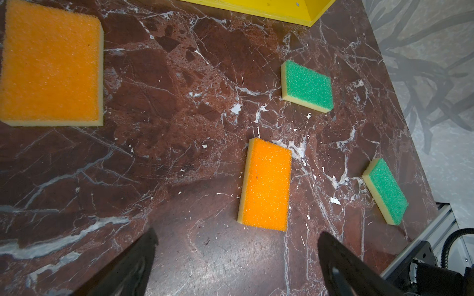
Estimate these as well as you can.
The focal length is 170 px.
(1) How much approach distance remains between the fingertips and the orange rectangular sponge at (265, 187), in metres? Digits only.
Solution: 0.122
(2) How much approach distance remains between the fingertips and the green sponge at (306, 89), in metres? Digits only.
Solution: 0.261
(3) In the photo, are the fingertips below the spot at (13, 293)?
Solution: no
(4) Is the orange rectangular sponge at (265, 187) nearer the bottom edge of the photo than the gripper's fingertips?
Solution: no
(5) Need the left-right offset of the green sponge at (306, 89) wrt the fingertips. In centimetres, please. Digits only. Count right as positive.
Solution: 13.4
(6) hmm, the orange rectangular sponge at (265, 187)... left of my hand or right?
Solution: right
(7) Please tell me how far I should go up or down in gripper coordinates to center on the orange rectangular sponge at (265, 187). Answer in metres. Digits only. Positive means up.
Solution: -0.065
